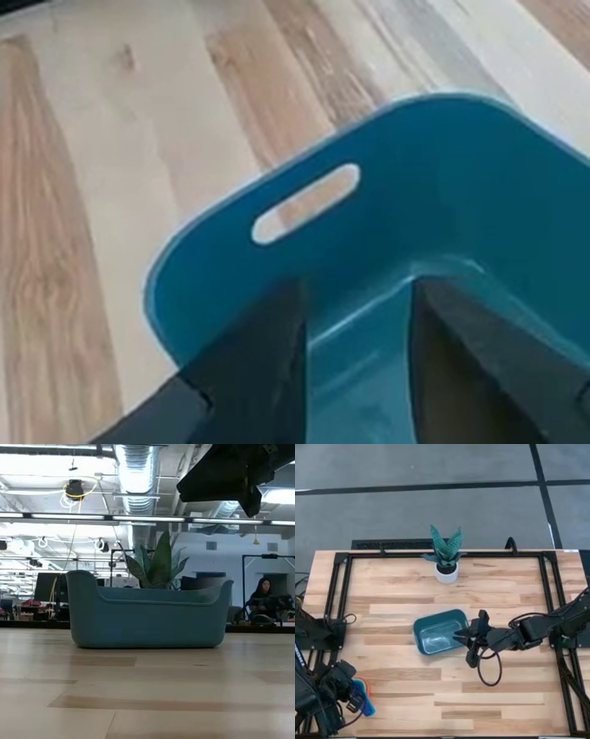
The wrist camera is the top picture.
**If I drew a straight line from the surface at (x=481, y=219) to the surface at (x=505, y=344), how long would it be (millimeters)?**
235 millimeters

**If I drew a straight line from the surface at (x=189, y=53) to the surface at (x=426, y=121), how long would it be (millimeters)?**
223 millimeters

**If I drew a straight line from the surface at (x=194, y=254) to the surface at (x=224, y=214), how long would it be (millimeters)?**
17 millimeters

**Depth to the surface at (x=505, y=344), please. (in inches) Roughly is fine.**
3 inches

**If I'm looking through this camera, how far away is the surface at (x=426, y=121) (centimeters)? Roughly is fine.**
30 centimeters

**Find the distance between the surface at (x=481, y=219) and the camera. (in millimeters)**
314 millimeters

